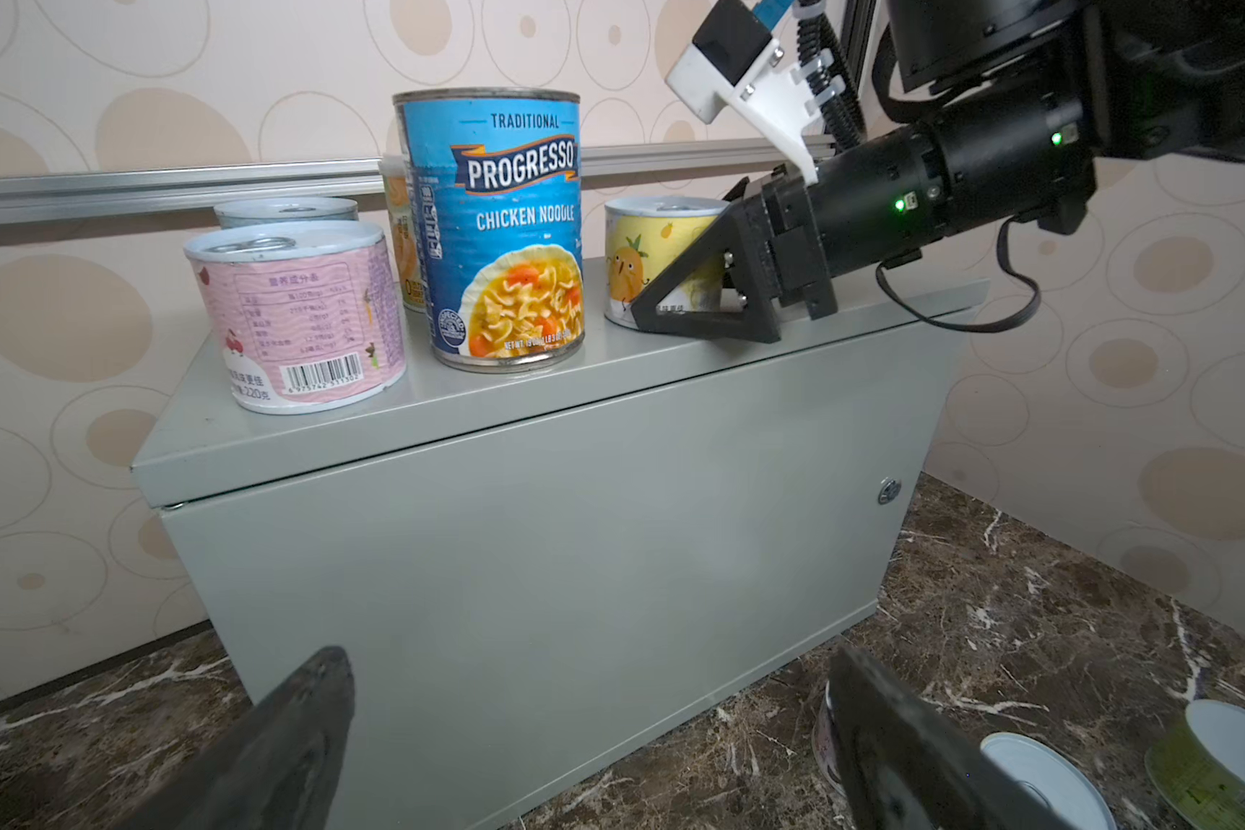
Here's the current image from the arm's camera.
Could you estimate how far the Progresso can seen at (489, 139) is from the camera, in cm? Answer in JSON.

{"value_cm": 19.3}

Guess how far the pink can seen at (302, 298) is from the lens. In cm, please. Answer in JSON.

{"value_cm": 18.7}

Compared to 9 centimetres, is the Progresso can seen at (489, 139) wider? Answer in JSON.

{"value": false}

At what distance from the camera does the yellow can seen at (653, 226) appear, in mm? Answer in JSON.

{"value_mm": 262}

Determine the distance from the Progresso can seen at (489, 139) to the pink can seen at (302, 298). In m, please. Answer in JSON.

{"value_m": 0.094}

